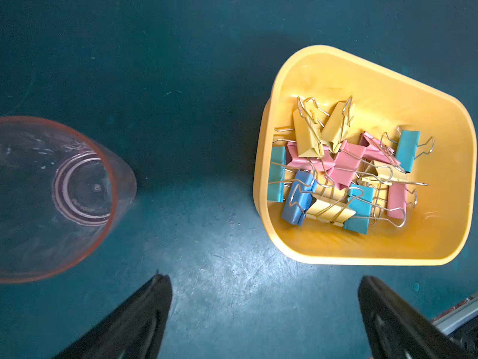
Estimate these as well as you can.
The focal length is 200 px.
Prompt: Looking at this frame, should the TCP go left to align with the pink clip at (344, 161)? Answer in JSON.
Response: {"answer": false}

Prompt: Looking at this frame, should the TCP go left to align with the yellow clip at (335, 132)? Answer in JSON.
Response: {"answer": false}

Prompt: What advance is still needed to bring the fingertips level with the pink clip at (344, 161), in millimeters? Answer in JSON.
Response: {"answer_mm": 140}

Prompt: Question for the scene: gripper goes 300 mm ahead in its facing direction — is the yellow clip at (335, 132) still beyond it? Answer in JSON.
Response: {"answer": false}

